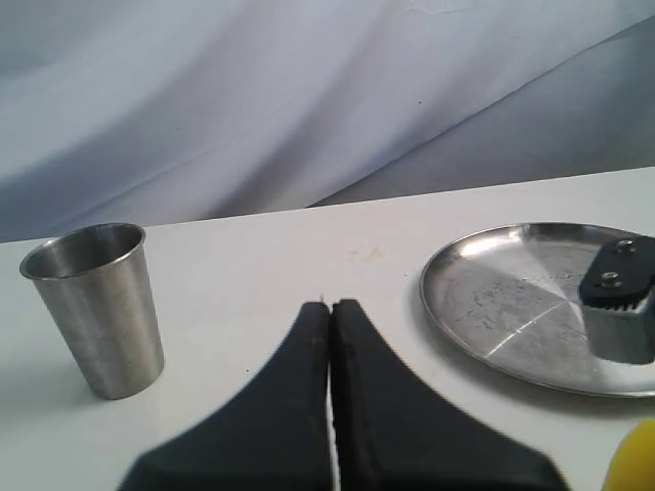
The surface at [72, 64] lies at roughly 70.9 centimeters from the camera.
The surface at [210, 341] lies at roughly 45.5 centimeters from the camera.
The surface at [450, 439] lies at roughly 6.3 centimeters from the camera.
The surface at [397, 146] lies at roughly 87.3 centimeters from the camera.
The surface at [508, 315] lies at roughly 43.2 centimeters from the camera.
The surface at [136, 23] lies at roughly 70.8 centimeters from the camera.
